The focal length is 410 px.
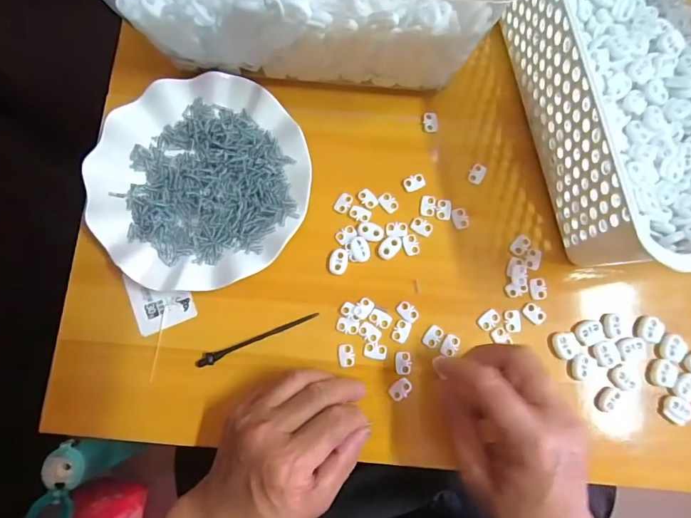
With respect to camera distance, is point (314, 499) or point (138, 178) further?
point (138, 178)

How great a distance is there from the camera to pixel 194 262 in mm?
340

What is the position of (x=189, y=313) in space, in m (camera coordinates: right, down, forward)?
(-0.133, 0.046, 0.348)

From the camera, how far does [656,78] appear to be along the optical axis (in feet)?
1.106

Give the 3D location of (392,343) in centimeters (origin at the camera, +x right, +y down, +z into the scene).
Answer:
(3.9, 7.0, 33.9)

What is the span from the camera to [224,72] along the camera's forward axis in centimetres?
36.7

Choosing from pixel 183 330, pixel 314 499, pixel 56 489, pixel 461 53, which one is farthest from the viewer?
pixel 56 489

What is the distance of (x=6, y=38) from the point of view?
54.9cm

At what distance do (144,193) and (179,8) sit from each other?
0.147 m

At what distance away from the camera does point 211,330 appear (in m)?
0.345

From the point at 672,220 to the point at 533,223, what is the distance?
0.102 metres

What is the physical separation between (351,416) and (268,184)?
198 millimetres

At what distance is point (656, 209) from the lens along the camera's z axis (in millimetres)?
321

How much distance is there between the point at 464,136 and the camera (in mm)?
371

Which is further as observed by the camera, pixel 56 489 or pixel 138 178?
pixel 56 489

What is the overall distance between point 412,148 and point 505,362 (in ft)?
0.668

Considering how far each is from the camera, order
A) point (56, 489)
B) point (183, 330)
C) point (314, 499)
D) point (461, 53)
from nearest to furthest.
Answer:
point (314, 499)
point (461, 53)
point (183, 330)
point (56, 489)

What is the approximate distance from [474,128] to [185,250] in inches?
10.91

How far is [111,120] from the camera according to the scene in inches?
13.89

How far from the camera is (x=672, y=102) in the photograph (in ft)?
1.095

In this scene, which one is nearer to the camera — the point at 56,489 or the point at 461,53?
the point at 461,53

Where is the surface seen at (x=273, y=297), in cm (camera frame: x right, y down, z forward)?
(-6.1, 3.3, 35.0)

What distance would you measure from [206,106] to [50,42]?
16.70 inches
